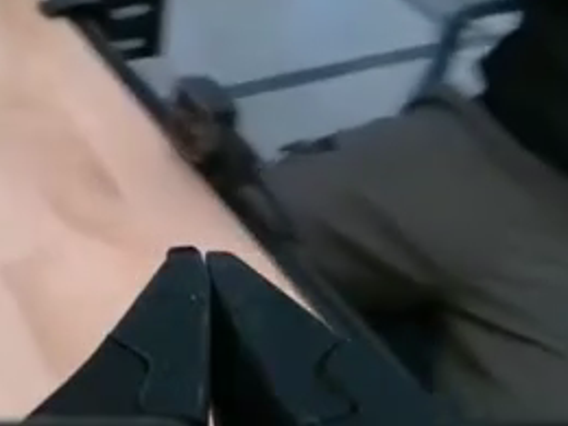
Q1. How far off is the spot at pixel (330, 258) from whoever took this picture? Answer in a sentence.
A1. Along the camera's viewing axis, the spot at pixel (330, 258) is 75.7 cm out.

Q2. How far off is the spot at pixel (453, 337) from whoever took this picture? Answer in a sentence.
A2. Along the camera's viewing axis, the spot at pixel (453, 337) is 71.2 cm out.

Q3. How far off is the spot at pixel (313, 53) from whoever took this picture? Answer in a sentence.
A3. Along the camera's viewing axis, the spot at pixel (313, 53) is 237.3 cm out.

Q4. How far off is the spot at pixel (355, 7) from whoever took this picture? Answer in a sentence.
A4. Along the camera's viewing axis, the spot at pixel (355, 7) is 266.8 cm out.

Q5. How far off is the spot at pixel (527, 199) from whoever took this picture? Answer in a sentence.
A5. Along the camera's viewing axis, the spot at pixel (527, 199) is 74.2 cm out.

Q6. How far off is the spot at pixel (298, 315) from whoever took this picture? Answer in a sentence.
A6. Along the camera's viewing axis, the spot at pixel (298, 315) is 8.4 cm out.

